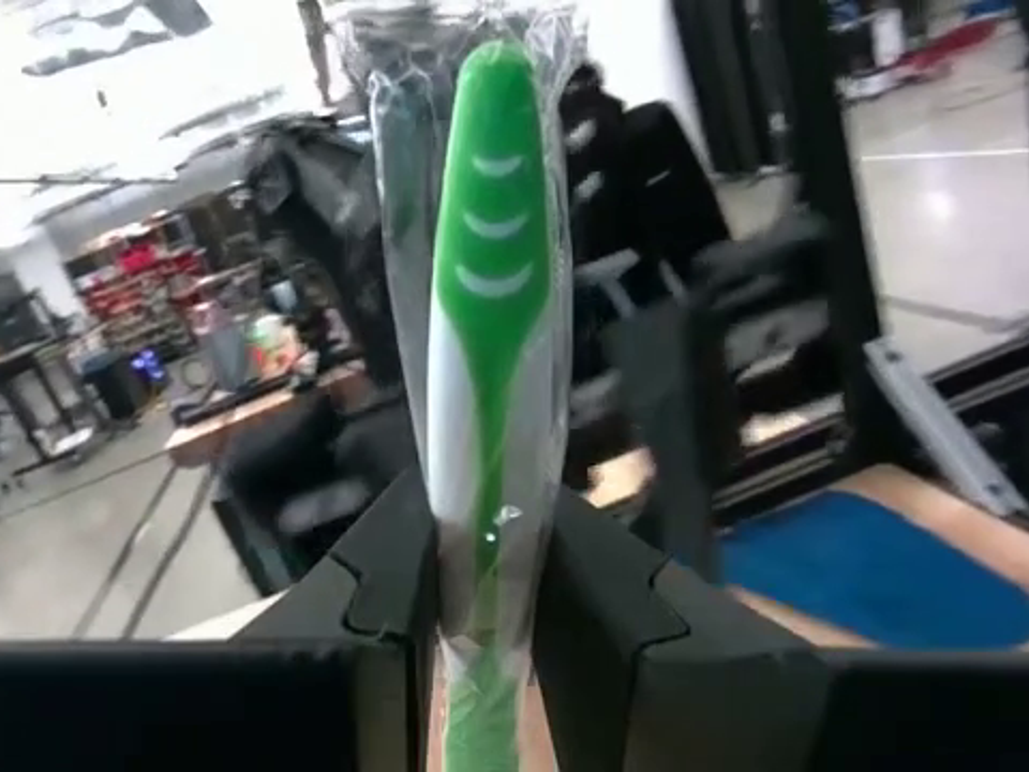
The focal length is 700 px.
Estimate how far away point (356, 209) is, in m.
0.425
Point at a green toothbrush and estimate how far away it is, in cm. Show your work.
Location: (489, 378)
Edge pixels: (427, 406), (552, 406)
Size in pixels = 552 - 427 = 125 px
Real size ≈ 1.5 cm
Depth = focal length * real size / size in pixels = 700 * 1.5 / 125 = 8.4 cm
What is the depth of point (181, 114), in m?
5.121
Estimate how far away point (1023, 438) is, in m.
0.616
